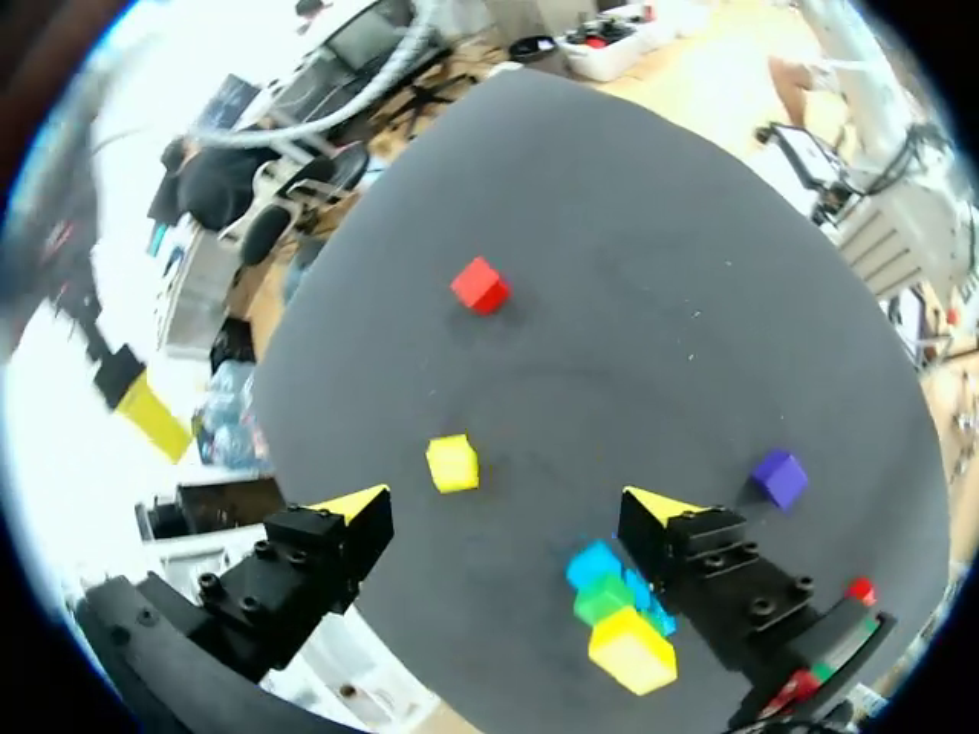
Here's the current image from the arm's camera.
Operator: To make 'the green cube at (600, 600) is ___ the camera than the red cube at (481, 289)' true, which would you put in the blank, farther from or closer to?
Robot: Closer to.
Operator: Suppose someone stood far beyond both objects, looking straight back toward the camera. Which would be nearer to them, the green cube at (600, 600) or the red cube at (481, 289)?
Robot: The red cube.
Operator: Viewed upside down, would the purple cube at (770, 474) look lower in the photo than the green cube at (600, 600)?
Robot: Yes.
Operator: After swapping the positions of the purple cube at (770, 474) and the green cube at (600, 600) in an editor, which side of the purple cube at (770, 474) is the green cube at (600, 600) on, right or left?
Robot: Right.
